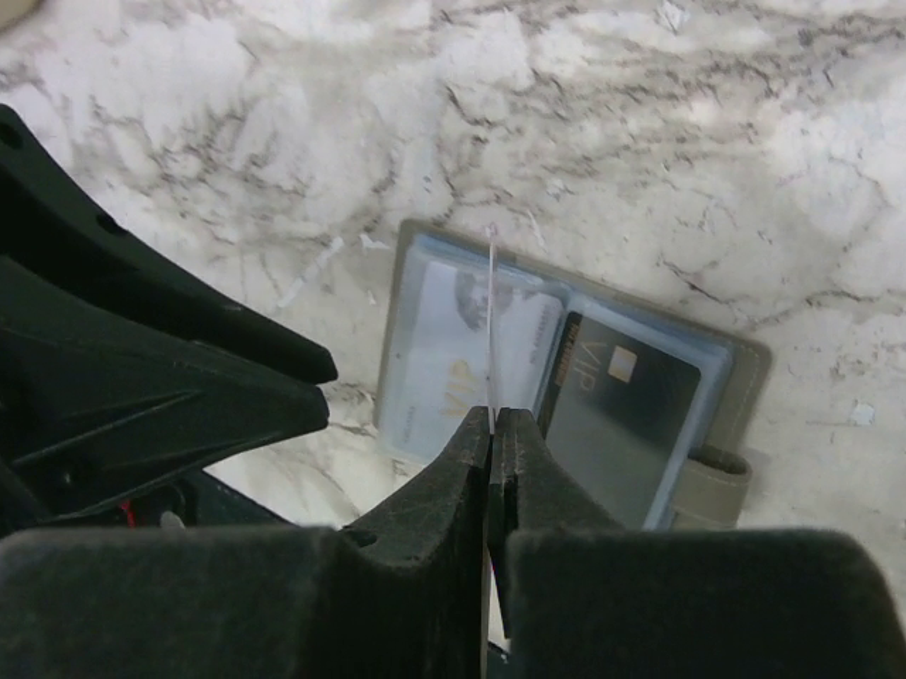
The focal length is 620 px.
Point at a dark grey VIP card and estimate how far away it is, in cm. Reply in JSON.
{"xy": [622, 388], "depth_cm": 21.5}
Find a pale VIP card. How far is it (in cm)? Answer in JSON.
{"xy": [442, 389], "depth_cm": 25.1}
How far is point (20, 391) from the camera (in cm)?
16.0
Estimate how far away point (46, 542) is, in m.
0.033
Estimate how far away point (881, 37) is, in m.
0.170
